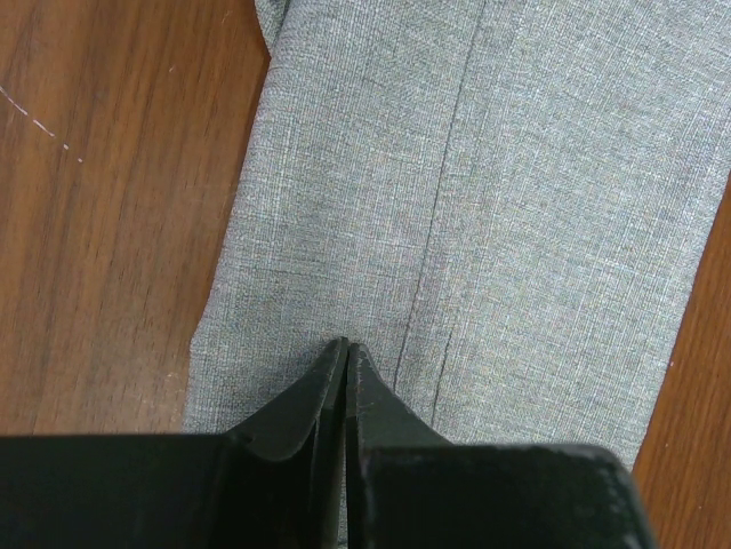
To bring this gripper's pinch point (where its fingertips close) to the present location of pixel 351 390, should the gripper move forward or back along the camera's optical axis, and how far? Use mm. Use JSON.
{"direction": "back", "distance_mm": 46}

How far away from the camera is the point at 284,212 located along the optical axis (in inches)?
5.32

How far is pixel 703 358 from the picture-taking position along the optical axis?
7.30 inches

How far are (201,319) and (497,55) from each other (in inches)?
5.01

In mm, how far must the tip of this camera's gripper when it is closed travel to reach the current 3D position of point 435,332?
30

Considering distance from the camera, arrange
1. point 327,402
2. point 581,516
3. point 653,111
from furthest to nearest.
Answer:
point 653,111
point 327,402
point 581,516

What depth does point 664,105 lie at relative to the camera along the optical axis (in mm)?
162

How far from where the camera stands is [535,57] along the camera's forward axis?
14.9 cm

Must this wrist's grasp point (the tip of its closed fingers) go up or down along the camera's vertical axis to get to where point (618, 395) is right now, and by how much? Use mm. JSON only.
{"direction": "down", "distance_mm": 20}

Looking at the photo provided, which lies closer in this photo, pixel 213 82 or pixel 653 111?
pixel 213 82

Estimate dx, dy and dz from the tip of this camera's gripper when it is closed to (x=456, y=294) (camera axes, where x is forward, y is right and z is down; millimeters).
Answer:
(3, 36, -19)

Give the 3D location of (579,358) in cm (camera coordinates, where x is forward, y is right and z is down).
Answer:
(16.3, 7.6, 3.0)

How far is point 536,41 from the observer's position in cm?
14.8

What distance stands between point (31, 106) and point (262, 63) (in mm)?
69

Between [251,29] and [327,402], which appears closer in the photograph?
[327,402]

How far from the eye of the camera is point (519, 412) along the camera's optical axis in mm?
160

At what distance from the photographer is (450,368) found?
0.153 meters

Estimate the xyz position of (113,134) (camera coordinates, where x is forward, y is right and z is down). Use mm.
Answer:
(136, -80, -44)

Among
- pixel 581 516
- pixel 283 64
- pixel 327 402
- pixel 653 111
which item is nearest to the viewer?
pixel 581 516

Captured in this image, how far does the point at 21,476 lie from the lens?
0.103ft

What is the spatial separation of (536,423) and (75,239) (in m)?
0.167

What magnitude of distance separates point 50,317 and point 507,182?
0.504 feet

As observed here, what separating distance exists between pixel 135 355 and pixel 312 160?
3.31 inches

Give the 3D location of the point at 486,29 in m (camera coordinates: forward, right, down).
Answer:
(0.144, 0.037, -0.081)

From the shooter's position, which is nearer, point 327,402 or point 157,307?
point 327,402

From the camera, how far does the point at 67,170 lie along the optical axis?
0.134m

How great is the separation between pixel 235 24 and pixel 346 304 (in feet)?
0.313
